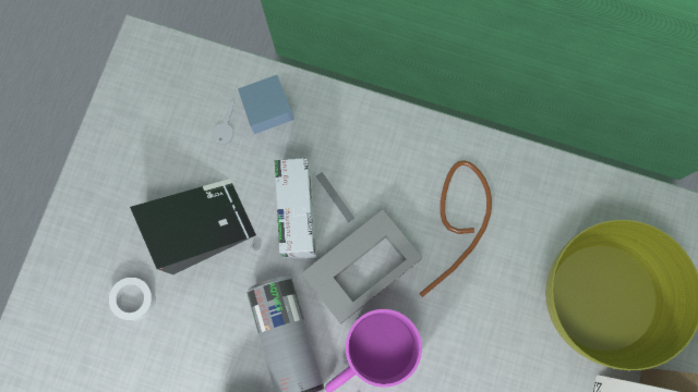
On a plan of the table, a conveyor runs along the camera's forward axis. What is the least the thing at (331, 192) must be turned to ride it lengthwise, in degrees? approx. 30°
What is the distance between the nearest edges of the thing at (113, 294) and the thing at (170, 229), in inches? approx. 1.1 inches
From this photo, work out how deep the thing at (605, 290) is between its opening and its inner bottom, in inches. approx. 3.0 inches
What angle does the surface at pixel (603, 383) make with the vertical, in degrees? approx. 15°
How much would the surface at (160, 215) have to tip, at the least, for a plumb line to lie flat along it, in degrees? approx. 56°
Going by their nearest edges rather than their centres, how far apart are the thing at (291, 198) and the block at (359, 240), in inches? approx. 0.2 inches
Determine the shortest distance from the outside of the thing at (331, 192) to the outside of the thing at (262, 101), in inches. approx. 2.9 inches
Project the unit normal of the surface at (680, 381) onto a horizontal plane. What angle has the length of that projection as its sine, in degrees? approx. 90°
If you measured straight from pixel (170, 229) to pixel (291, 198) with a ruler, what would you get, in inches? approx. 5.5 inches
